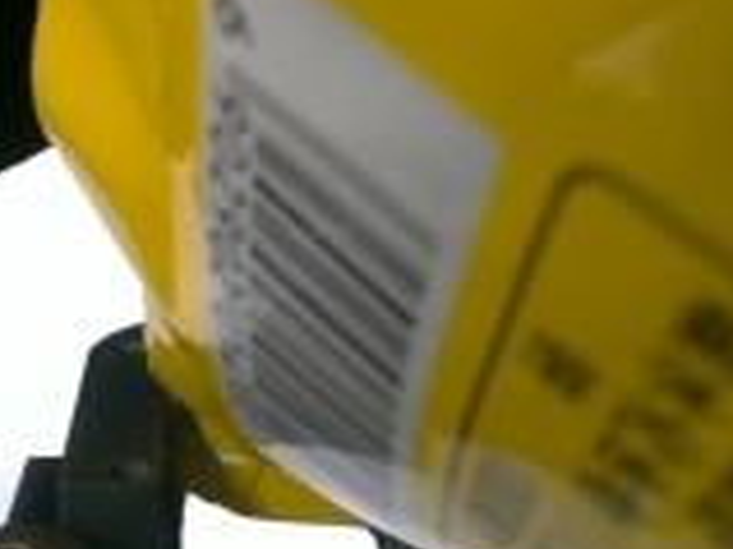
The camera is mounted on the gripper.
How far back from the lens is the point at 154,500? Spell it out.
Eight centimetres
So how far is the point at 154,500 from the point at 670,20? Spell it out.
Five centimetres
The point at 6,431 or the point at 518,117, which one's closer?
The point at 518,117
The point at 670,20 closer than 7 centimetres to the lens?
Yes
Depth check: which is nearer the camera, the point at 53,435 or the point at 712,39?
The point at 712,39
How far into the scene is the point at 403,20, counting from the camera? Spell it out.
Five centimetres
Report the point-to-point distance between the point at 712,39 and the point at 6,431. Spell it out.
Twenty-nine centimetres
